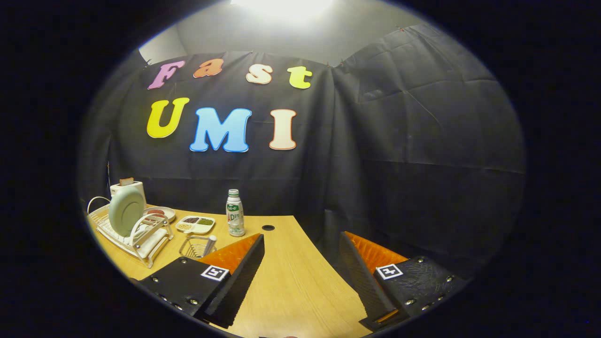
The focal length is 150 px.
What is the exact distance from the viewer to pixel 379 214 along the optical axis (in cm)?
65.3

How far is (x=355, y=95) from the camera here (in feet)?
2.601

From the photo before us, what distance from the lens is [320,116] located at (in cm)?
97.8

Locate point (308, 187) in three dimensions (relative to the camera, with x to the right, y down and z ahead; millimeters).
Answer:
(28, 87, 969)

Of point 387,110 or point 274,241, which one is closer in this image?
point 274,241

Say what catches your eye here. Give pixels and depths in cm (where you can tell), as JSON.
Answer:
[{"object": "drink bottle", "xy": [235, 212], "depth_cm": 47.9}, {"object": "white dish rack", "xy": [141, 239]}, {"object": "wooden table", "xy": [291, 281], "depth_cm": 28.9}, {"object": "white toaster", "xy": [140, 188]}, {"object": "small wire basket", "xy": [195, 247]}, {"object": "pale green plate", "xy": [126, 209]}]

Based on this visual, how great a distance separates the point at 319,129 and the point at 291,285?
0.969 meters

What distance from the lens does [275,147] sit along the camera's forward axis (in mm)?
897

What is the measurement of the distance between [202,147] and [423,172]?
3.567ft

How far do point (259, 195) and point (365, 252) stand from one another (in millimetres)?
835

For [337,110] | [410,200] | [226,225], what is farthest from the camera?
[337,110]

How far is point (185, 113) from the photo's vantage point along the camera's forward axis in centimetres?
65.3

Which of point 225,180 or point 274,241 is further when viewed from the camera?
point 225,180

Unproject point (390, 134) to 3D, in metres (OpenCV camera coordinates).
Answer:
(0.398, -0.214, 0.605)

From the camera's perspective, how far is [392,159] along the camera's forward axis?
1.972 feet

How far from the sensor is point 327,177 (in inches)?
38.51

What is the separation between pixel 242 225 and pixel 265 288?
0.304 m

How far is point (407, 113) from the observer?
508mm
